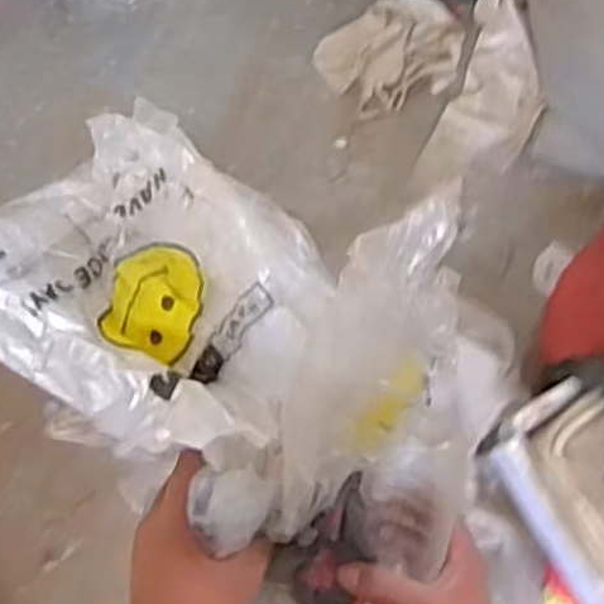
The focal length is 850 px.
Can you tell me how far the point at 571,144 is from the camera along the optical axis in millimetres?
1661

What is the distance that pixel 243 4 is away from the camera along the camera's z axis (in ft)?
5.875

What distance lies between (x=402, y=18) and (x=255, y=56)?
320mm

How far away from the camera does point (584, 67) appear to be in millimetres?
1549

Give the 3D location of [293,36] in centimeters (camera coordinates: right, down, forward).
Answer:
(-1.7, -57.0, 176.4)

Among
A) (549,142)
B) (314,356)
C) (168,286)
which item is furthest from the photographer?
(549,142)

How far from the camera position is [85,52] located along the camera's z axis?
174.5cm

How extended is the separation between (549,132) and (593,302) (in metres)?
0.352

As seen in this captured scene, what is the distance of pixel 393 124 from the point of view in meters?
1.713

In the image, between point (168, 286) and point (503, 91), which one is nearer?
point (168, 286)

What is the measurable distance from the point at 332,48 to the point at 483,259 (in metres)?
0.530

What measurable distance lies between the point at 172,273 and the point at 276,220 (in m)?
0.085

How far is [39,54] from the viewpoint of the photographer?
172.8cm

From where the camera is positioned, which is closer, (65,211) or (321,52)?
(65,211)

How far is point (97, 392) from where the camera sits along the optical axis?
0.605 metres

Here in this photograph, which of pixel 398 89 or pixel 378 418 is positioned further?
pixel 398 89

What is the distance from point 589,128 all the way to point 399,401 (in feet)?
4.186

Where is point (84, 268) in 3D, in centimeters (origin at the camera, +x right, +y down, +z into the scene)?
(-16.5, -2.7, 64.4)

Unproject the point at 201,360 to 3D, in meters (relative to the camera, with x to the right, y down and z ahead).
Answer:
(-0.068, 0.038, 0.584)

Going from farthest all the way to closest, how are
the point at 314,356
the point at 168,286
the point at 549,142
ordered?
the point at 549,142
the point at 168,286
the point at 314,356

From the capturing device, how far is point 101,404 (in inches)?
23.75

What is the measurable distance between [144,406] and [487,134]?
1.279 meters

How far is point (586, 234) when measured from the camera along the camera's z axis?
5.364 ft
